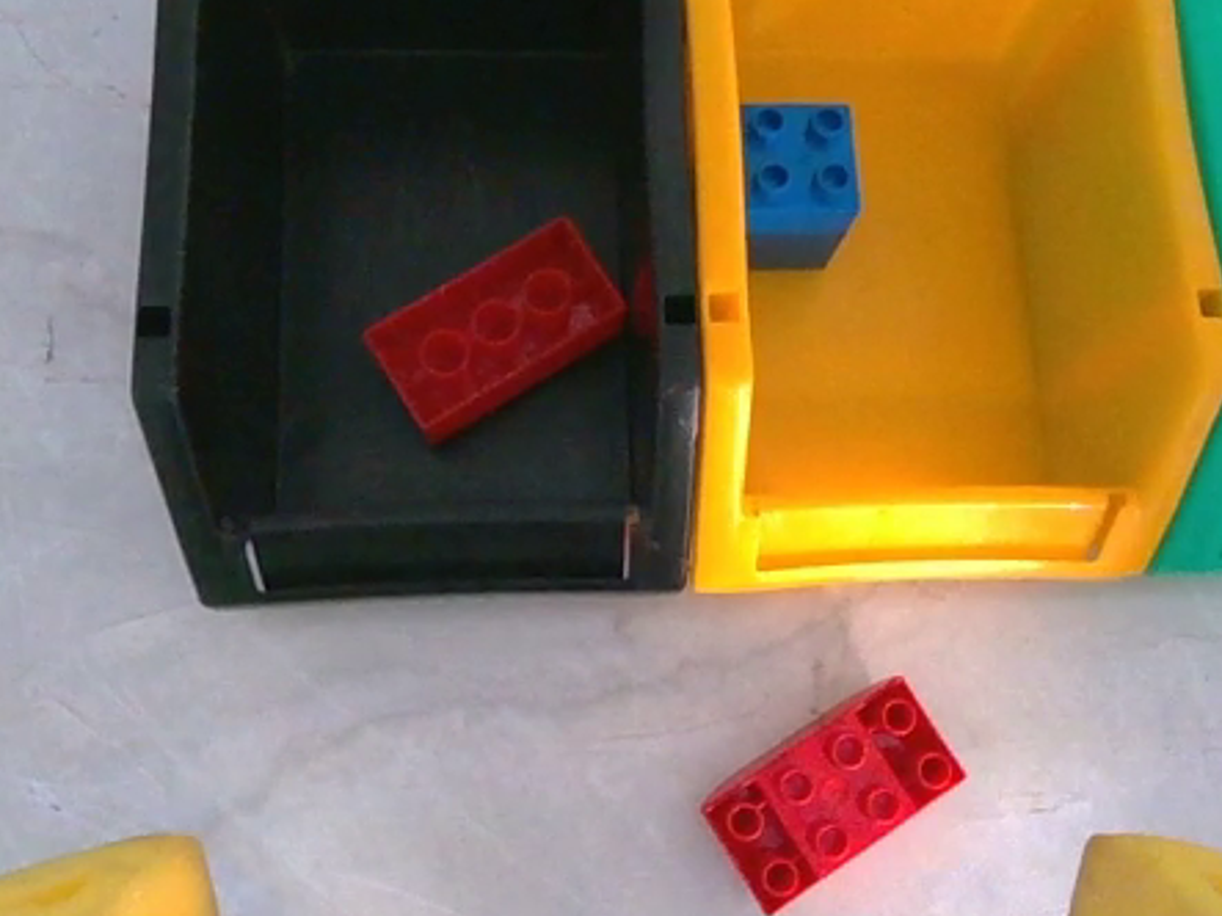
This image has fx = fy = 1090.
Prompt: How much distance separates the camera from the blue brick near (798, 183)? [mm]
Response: I'd estimate 286 millimeters.

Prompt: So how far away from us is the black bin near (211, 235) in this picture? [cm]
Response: Estimated at 24.9 centimeters.

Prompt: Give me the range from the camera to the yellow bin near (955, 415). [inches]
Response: About 12.5 inches from the camera.

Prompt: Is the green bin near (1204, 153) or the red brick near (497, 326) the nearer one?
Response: The green bin is closer to the camera.

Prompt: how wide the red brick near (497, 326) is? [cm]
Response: Probably around 3.5 centimeters.

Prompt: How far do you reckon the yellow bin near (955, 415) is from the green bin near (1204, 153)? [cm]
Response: About 9.4 centimeters apart.

